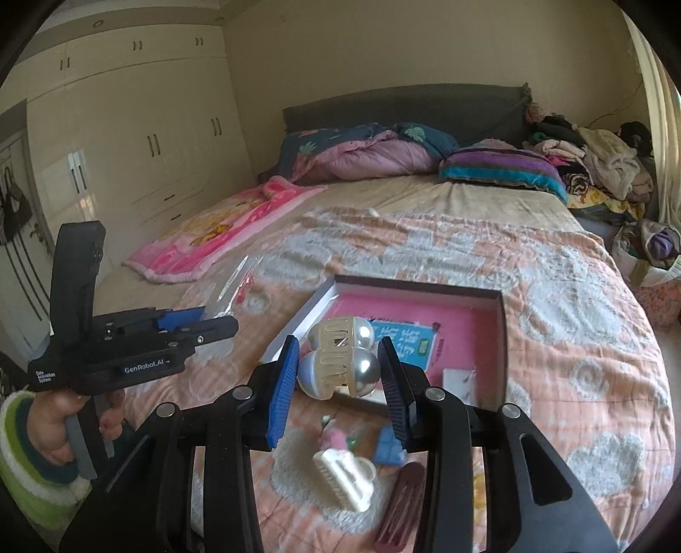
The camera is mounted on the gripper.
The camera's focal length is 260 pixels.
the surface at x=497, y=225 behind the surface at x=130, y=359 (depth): 0.500 m
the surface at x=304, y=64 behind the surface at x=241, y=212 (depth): 0.788 m
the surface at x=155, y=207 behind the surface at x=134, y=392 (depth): 1.531 m
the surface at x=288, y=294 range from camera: 0.513 m
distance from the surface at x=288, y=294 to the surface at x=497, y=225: 0.569 m
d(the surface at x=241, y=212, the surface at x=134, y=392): 0.906 m
